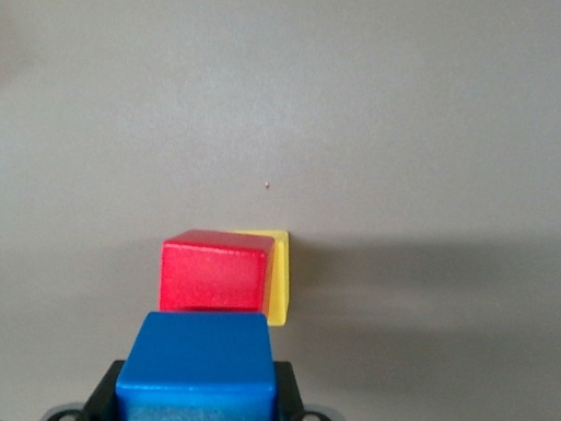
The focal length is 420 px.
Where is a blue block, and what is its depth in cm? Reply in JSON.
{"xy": [198, 410], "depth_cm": 12.9}
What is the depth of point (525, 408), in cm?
27.0
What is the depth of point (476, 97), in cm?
25.3
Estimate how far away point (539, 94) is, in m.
0.247
